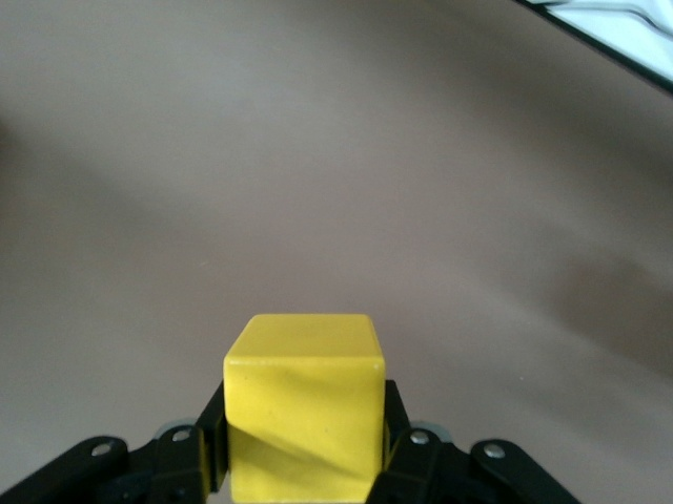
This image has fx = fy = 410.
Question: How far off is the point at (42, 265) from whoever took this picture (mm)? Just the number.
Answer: 495

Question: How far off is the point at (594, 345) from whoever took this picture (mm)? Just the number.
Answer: 463

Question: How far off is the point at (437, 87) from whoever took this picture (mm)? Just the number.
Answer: 439

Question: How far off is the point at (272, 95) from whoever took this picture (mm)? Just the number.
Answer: 451

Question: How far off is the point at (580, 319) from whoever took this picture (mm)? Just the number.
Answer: 461

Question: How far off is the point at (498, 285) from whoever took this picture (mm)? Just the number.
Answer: 462

